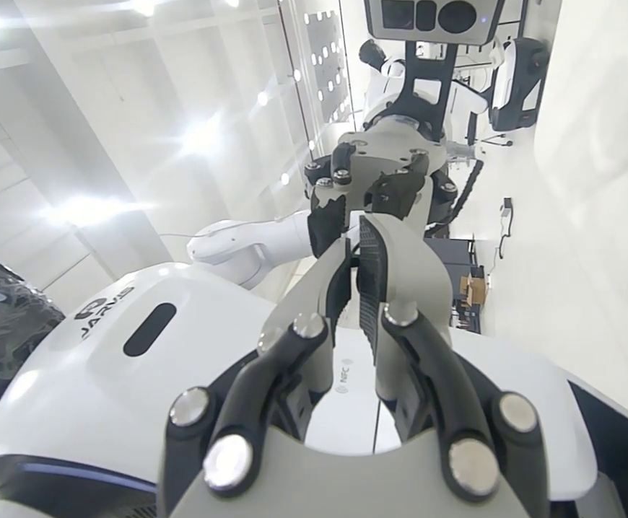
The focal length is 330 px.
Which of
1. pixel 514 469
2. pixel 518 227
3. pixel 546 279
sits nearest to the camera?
pixel 514 469

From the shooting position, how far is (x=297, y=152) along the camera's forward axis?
7.00 meters

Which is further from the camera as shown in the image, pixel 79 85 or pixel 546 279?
pixel 79 85

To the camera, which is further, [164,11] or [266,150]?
[266,150]

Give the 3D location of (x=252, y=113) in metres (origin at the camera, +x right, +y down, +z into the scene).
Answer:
(-1.079, -2.667, 5.823)

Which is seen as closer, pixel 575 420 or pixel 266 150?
pixel 575 420

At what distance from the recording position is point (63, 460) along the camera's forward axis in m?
0.33

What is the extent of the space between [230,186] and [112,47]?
2329mm

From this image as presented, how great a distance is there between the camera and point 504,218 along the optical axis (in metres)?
3.35

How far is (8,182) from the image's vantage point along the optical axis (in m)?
3.74

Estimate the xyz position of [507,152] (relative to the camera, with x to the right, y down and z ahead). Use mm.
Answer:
(2193, -1207, 3280)

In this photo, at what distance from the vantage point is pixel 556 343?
6.594 ft

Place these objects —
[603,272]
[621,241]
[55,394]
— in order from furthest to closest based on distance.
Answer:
[55,394]
[603,272]
[621,241]

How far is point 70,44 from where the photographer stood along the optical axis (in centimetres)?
378.7

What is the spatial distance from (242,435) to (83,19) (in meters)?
5.39

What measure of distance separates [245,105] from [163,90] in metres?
1.41

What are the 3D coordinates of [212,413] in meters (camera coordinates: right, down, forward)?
(-0.021, 0.032, 0.074)

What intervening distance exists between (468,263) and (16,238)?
5252mm

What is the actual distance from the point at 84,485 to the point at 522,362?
444 mm

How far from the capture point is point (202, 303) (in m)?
0.42

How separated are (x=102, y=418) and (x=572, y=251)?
93.00 inches

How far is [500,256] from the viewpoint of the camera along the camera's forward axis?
11.490 feet

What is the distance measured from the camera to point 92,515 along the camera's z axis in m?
0.35
